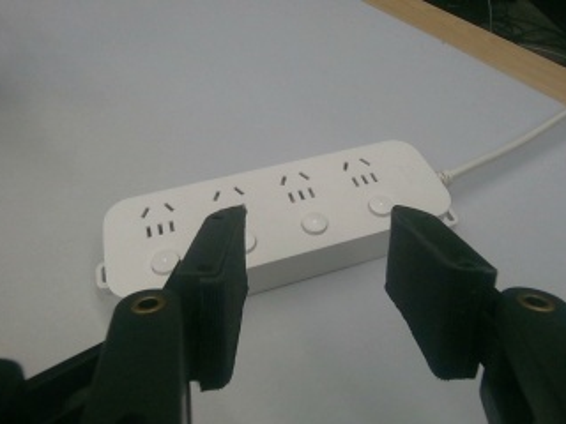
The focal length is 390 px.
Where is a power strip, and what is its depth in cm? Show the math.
Position in the image: (321, 198)
Opposite edges: (100, 266), (445, 189)
Span in the image = √((445 − 100)² + (266 − 189)²) = 353 px
Real span ≈ 20.4 cm
Distance = focal length × real span ÷ span in the image = 390 × 20.4 ÷ 353 = 22.5 cm
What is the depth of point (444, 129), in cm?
31.8
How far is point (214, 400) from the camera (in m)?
0.192
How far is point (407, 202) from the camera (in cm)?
23.0
